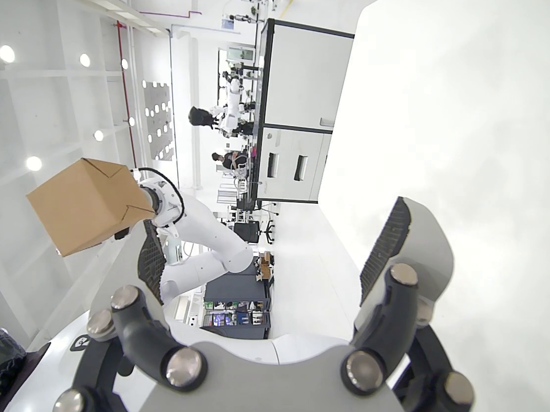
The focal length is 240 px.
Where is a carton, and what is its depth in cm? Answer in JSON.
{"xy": [86, 205], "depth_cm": 24.0}
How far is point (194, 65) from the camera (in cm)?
641.9
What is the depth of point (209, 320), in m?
4.467
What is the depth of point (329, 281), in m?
2.260
